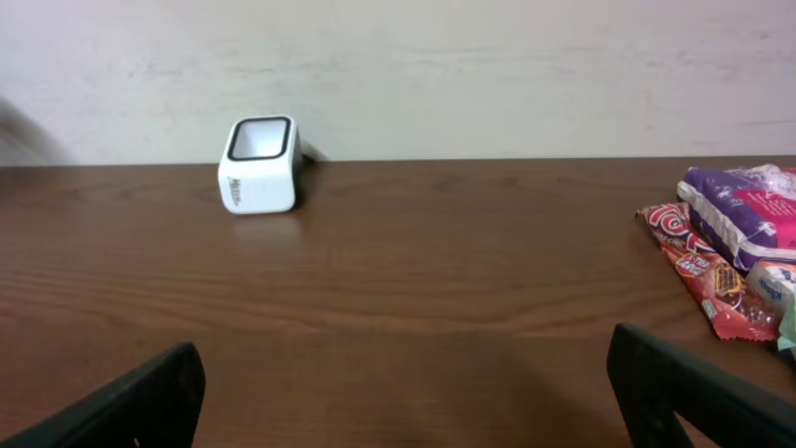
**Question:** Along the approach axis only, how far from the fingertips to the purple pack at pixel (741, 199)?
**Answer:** Roughly 259 mm ahead of the tips.

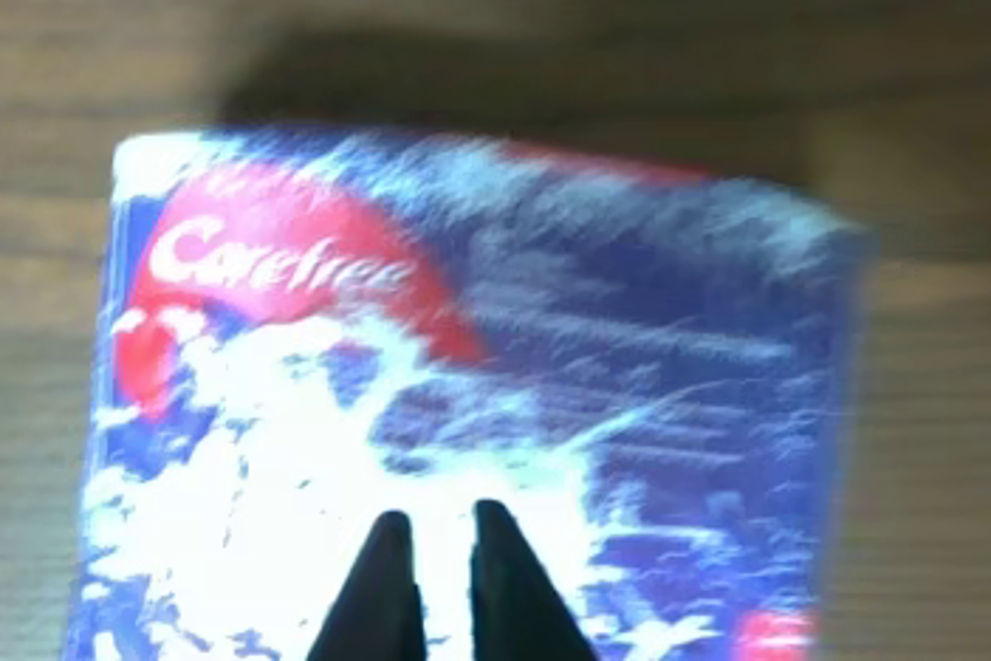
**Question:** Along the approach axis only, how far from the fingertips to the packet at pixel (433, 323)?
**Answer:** Roughly 48 mm ahead of the tips.

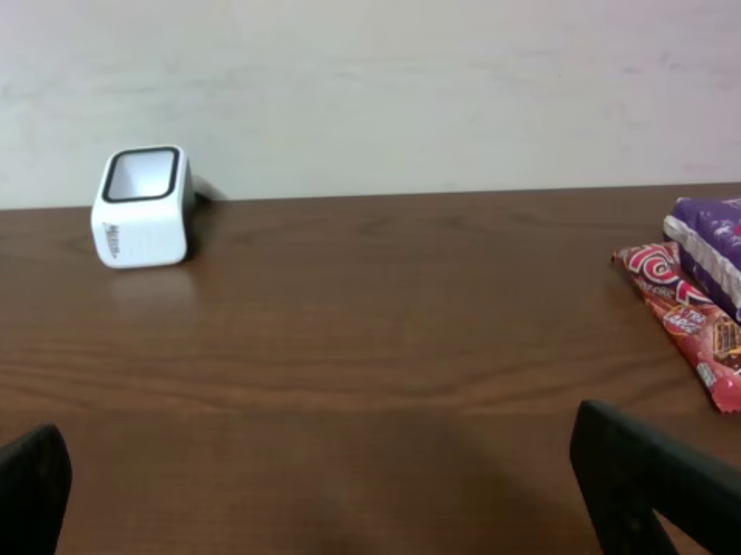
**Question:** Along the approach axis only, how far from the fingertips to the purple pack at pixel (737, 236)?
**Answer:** Roughly 263 mm ahead of the tips.

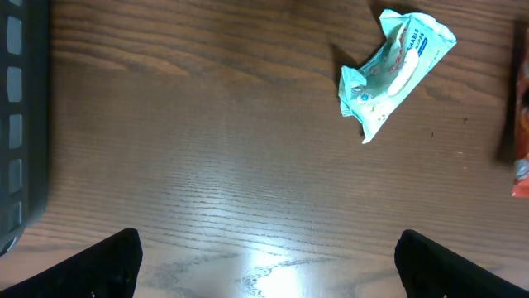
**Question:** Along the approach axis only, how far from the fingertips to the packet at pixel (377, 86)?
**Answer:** Roughly 167 mm ahead of the tips.

